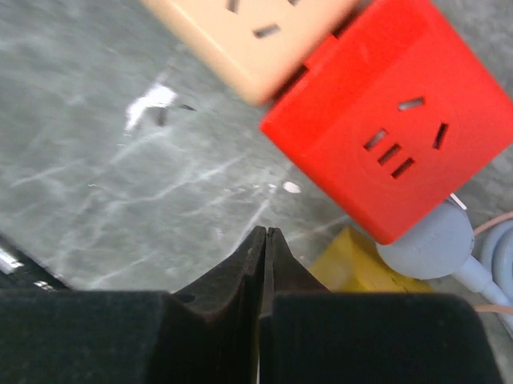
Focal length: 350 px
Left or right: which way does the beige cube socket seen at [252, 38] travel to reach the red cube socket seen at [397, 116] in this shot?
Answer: right
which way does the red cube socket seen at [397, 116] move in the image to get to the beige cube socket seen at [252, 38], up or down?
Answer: up
